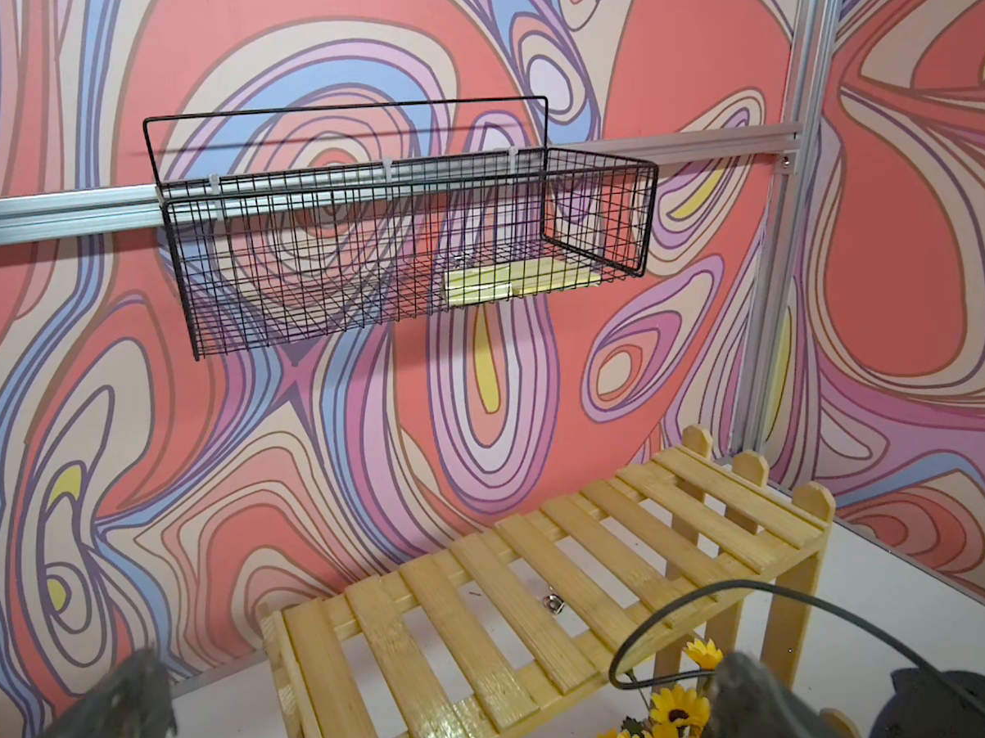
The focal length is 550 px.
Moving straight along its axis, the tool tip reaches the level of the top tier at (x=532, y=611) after 4.8 inches.
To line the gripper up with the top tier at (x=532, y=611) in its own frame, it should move 1.9 inches right and 4.9 inches down.
